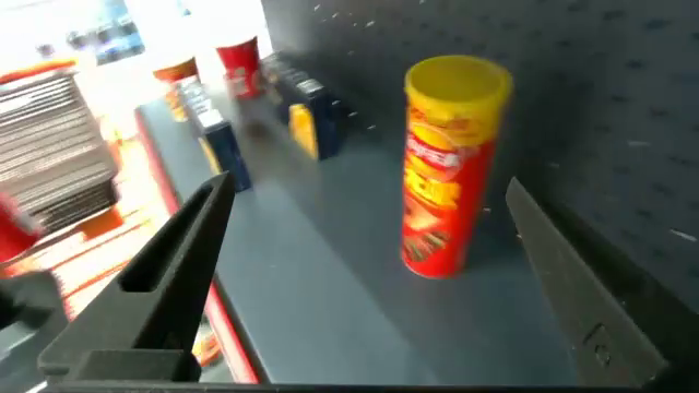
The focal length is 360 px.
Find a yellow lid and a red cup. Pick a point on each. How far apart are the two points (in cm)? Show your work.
Yellow lid: pixel (457, 83), depth ~ 24.5 cm
Red cup: pixel (238, 56), depth ~ 60.2 cm
Gap in the image plane ~ 30.5 cm
Depth gap = 60.2 - 24.5 = 35.7 cm
Distance = sqrt(gap in the image plane**2 + depth gap**2) = sqrt(30.5**2 + 35.7**2) = 47.0 cm
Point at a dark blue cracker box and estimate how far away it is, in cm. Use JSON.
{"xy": [216, 141], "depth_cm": 42.4}
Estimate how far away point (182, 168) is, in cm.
52.8
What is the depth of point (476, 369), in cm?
31.3
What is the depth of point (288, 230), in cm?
43.5
